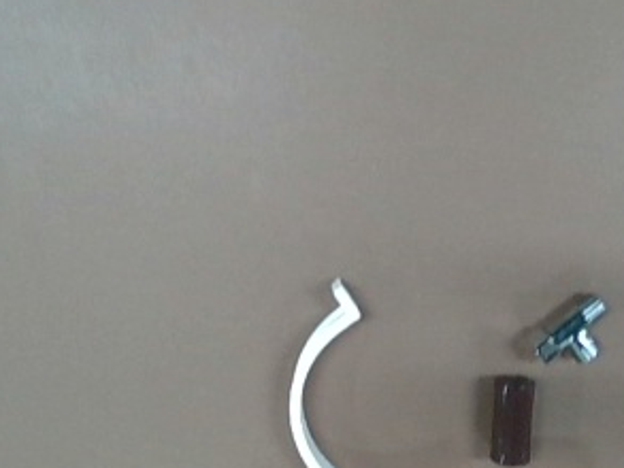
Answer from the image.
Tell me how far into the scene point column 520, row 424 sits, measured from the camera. approx. 56.6 cm
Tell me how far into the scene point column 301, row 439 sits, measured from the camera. approx. 58.0 cm
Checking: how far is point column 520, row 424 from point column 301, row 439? approx. 15.6 cm
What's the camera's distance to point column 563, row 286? approx. 57.9 cm
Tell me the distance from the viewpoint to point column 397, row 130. approx. 57.3 cm
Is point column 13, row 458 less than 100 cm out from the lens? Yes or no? yes
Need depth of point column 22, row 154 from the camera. approx. 58.6 cm
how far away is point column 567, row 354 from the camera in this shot approx. 58.1 cm
